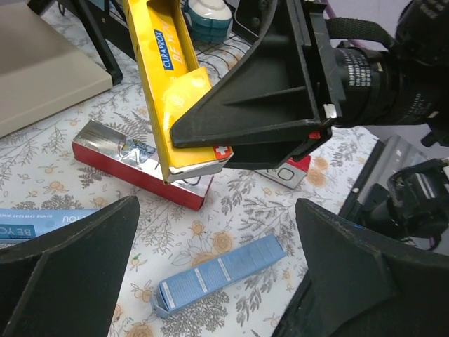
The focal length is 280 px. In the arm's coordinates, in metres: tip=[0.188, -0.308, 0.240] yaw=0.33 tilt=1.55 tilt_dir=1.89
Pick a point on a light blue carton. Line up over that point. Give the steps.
Light blue carton: at (189, 286)
Spot straight below the gripper: (168, 291)
Offset right in the image ≈ 0.022 m
Offset up in the image ≈ 0.006 m
Image right, in the arm's axes = (cos(yaw), sin(yaw)) = (cos(0.33), sin(0.33)) = (0.946, 0.324)
Image up, in the arm's axes = (-sin(yaw), cos(yaw)) = (-0.324, 0.946)
Move = offset right · image right + offset up · image up = 0.022 · (0.946, 0.324) + 0.006 · (-0.324, 0.946) = (0.019, 0.013) m
New position = tip + move = (0.188, -0.308) + (0.019, 0.013) = (0.207, -0.295) m
Distance to move = √(0.019² + 0.013²) = 0.023 m
Lined up before moving (within 0.02 m)? 0.023 ≥ 0.02, so no
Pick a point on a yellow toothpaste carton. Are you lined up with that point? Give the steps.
Yellow toothpaste carton: at (175, 82)
Spot straight below the gripper: (168, 291)
Offset right in the image ≈ -0.033 m, ignoring height (the point only appears right of the landing spot because of the viewpoint)
Offset up in the image ≈ 0.065 m
Image right, in the arm's axes = (cos(yaw), sin(yaw)) = (cos(0.33), sin(0.33)) = (0.946, 0.324)
Image up, in the arm's axes = (-sin(yaw), cos(yaw)) = (-0.324, 0.946)
Move = offset right · image right + offset up · image up = -0.033 · (0.946, 0.324) + 0.065 · (-0.324, 0.946) = (-0.052, 0.051) m
New position = tip + move = (0.188, -0.308) + (-0.052, 0.051) = (0.136, -0.257) m
Distance to move = √((-0.052)² + 0.051²) = 0.073 m
Lined up (within 0.02 m)? 0.073 ≥ 0.02, so no
